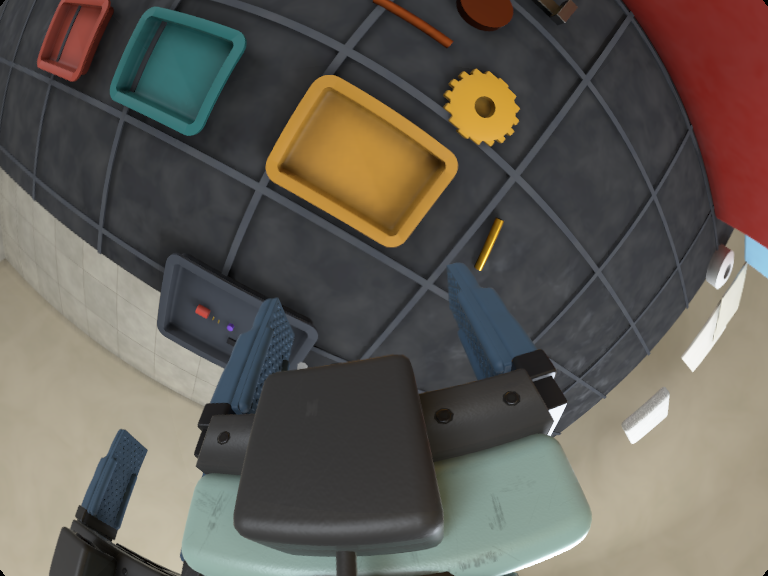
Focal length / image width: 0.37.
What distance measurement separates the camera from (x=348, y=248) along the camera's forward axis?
289 mm

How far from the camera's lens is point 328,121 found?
0.220 m

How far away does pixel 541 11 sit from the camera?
16.0 centimetres

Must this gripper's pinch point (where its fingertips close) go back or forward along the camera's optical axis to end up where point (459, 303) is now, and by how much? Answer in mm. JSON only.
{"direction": "back", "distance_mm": 34}

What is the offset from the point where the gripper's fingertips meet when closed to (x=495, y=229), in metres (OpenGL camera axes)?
(0.126, 0.068, -0.120)

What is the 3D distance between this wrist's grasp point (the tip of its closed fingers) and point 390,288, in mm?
160

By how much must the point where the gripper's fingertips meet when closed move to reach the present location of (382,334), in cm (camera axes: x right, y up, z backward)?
(0.8, -4.8, -18.5)

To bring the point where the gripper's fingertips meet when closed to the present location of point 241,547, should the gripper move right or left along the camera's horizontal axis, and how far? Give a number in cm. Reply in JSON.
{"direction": "left", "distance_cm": 2.0}

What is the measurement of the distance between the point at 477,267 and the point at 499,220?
57mm

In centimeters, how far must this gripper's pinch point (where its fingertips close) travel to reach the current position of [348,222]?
11.8

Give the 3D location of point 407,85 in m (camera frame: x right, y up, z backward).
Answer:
(0.020, 0.176, -0.206)

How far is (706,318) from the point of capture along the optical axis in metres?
0.903

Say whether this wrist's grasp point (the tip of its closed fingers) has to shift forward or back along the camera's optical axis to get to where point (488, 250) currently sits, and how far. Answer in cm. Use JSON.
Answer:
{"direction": "forward", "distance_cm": 13.1}

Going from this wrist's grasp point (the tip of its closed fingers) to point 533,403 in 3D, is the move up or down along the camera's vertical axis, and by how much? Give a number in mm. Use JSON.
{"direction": "down", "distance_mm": 21}

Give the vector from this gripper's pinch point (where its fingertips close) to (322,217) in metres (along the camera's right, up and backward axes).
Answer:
(-0.050, 0.077, -0.112)

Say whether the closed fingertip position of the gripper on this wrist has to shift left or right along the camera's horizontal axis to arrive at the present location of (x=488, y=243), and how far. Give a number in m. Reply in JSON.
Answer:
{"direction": "right", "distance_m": 0.120}

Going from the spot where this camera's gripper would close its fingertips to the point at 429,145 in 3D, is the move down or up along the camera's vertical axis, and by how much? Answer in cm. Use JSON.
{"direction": "up", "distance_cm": 12.9}

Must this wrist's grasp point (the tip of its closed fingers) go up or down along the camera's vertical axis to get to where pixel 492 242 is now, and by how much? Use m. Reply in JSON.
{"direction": "up", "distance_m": 0.056}
